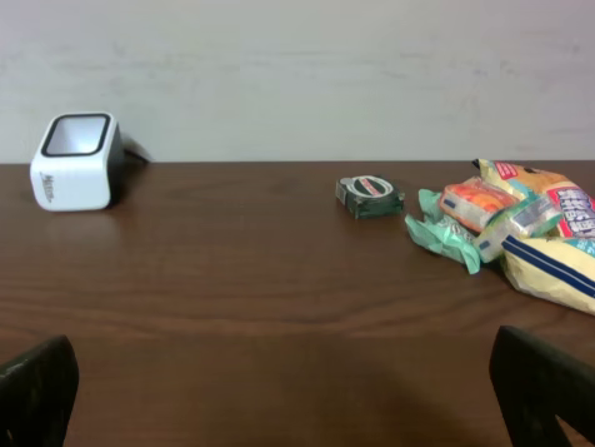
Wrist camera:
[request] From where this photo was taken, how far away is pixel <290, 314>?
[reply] 13.6 inches.
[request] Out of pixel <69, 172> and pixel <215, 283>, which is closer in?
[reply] Pixel <215, 283> sits closer.
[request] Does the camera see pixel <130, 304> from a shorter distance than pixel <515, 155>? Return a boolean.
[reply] True
